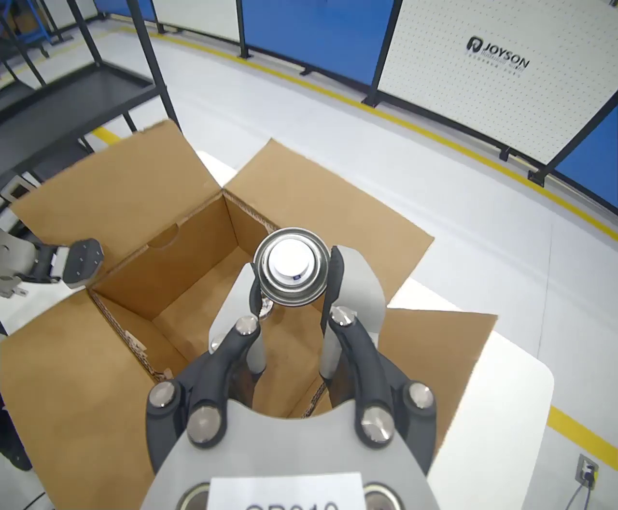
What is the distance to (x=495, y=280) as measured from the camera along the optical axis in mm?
1215

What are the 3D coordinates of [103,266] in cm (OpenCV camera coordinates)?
(-25.0, 1.2, 28.8)

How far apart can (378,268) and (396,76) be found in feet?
7.301

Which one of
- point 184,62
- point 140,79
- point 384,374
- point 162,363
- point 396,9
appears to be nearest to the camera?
point 384,374

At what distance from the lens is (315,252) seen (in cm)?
12.1

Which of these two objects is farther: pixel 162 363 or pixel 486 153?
pixel 486 153

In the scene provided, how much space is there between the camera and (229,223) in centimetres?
43.2

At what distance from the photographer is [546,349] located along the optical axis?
1.037 m

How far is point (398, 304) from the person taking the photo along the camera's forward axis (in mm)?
455

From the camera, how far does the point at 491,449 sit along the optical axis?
13.66 inches

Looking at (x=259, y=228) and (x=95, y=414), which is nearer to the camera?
(x=95, y=414)

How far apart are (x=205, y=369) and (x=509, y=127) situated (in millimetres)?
2452

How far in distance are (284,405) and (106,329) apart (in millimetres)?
266

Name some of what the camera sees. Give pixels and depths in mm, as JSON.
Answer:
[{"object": "upright metal spray can", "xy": [291, 271], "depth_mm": 116}]

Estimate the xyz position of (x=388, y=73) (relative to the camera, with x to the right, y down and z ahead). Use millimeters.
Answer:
(721, -1514, 1820)

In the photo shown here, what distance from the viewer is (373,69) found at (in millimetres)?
1861

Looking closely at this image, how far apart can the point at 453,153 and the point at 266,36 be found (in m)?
2.095

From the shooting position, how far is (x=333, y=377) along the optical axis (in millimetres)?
91
